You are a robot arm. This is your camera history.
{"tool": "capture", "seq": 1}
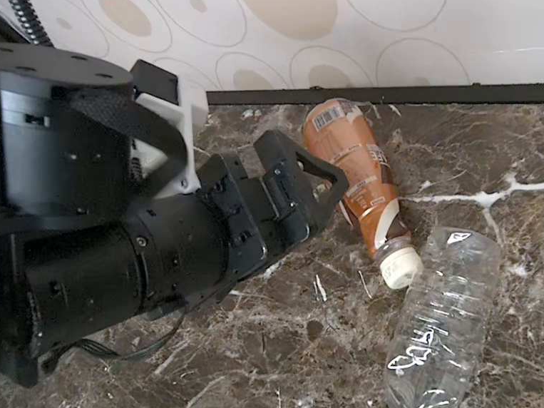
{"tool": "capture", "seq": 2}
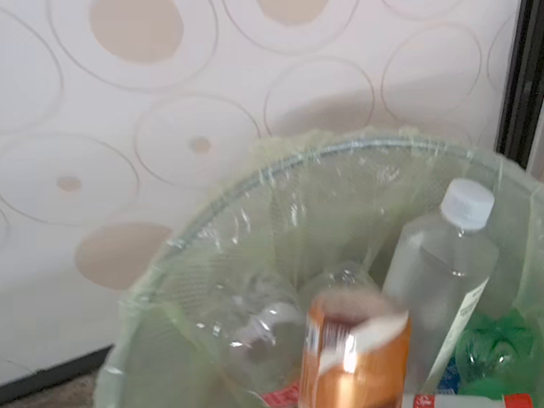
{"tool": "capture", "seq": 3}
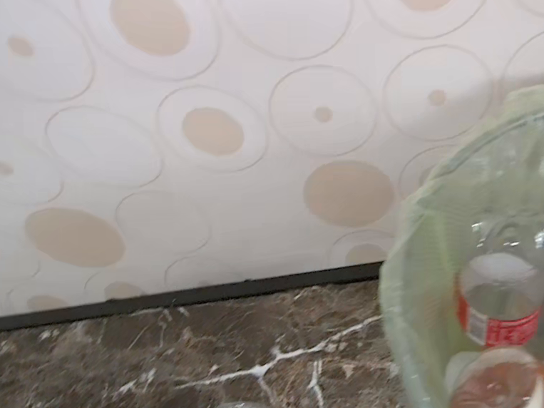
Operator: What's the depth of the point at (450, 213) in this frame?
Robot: 0.283 meters
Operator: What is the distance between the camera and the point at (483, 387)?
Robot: 0.223 meters
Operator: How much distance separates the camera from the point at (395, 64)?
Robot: 0.423 meters
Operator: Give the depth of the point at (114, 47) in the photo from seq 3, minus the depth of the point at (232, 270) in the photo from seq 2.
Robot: 0.138 meters
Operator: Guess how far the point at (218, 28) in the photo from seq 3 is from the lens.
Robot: 0.427 meters
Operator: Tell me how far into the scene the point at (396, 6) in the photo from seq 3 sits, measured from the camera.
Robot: 0.386 meters
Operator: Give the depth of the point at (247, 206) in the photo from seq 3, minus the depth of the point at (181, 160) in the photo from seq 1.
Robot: 0.342 meters
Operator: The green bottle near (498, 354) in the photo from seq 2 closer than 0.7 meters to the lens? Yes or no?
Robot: yes
